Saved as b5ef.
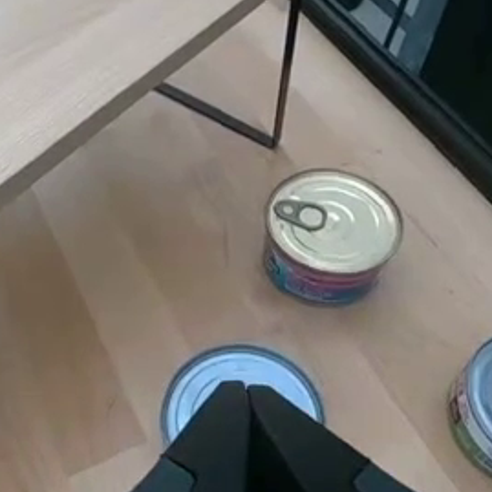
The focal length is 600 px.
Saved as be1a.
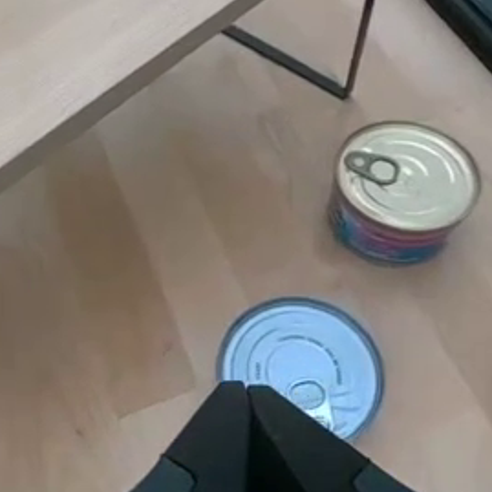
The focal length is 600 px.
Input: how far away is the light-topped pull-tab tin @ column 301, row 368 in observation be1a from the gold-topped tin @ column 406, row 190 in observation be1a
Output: The segment joining the gold-topped tin @ column 406, row 190 in observation be1a and the light-topped pull-tab tin @ column 301, row 368 in observation be1a has a length of 12.7 cm.
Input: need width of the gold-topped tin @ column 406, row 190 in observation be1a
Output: The gold-topped tin @ column 406, row 190 in observation be1a measures 7.9 cm across.
